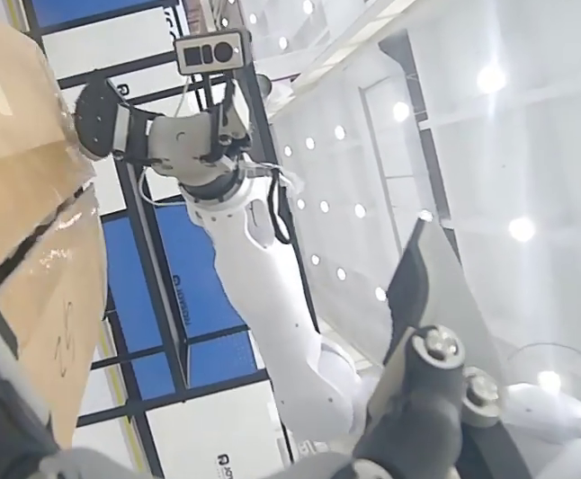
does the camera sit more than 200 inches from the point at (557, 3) No.
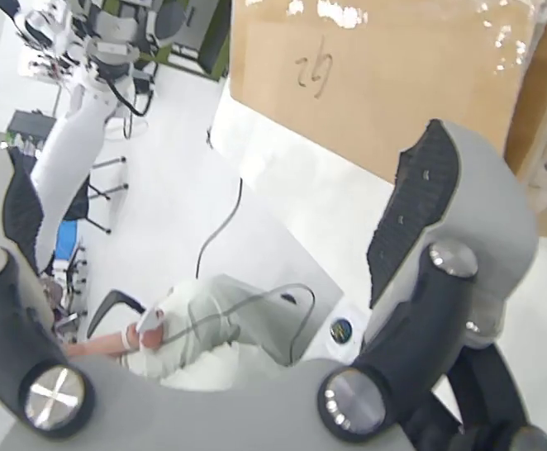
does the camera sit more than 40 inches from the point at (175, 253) Yes.
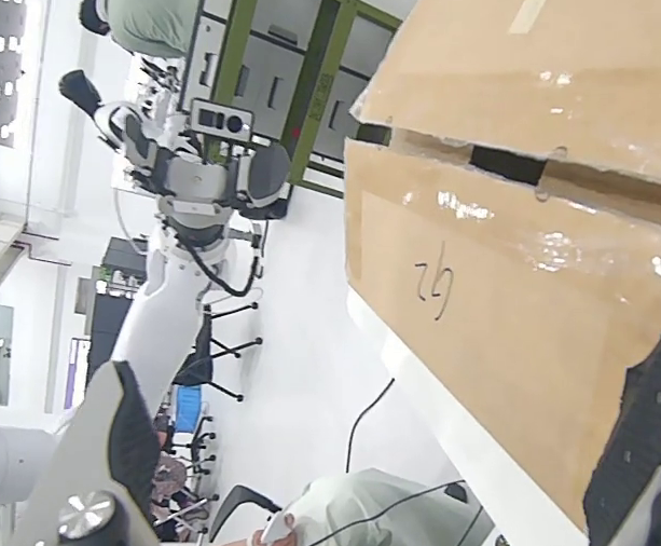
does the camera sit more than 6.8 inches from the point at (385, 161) Yes.
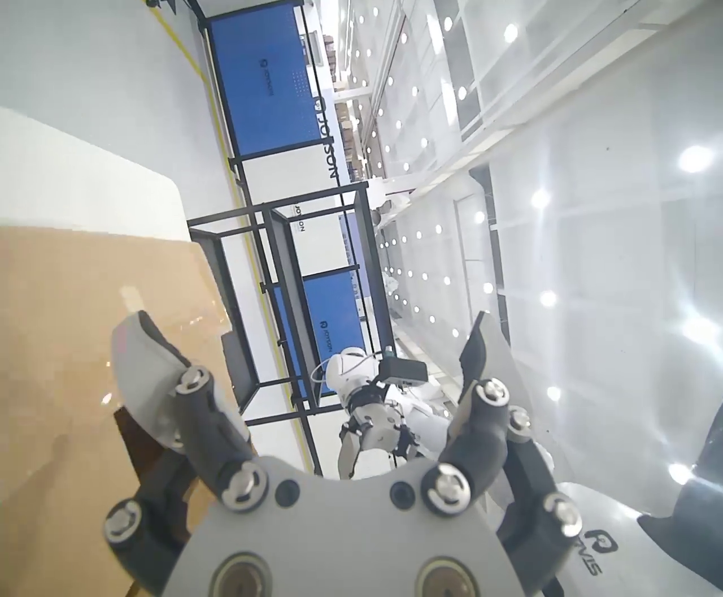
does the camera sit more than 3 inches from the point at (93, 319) Yes.
